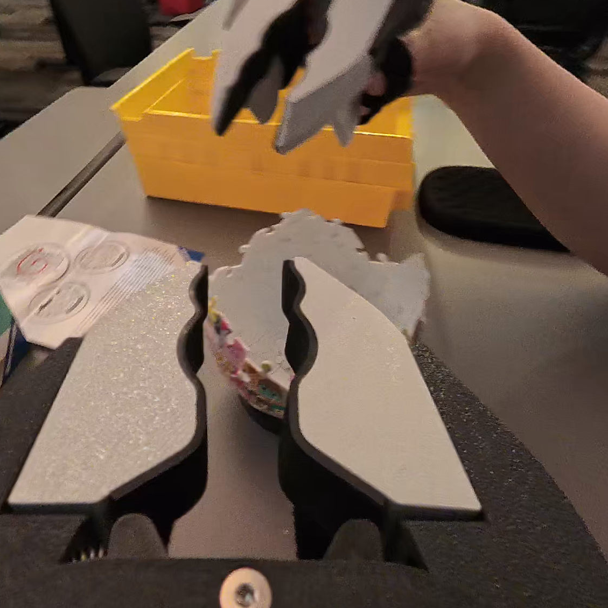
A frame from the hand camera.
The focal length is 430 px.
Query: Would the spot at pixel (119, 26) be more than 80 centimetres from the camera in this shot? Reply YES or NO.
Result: YES.
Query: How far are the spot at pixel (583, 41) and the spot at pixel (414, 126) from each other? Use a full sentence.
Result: Measured in 3D, the distance from the spot at pixel (583, 41) to the spot at pixel (414, 126) is 168.1 centimetres.
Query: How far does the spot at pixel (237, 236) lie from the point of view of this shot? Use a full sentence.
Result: From the lens, the spot at pixel (237, 236) is about 42.7 centimetres away.
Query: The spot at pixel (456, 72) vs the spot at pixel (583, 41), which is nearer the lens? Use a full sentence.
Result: Between the spot at pixel (583, 41) and the spot at pixel (456, 72), the nearer to the camera turns out to be the spot at pixel (456, 72).
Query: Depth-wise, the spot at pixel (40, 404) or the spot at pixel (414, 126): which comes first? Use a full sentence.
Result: Between the spot at pixel (40, 404) and the spot at pixel (414, 126), the one more in the foreground is the spot at pixel (40, 404).
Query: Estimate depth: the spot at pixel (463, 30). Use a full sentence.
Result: Along the camera's viewing axis, the spot at pixel (463, 30) is 26.9 centimetres out.
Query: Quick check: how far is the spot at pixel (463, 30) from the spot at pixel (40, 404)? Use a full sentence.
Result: The estimated distance from the spot at pixel (40, 404) to the spot at pixel (463, 30) is 30.2 centimetres.
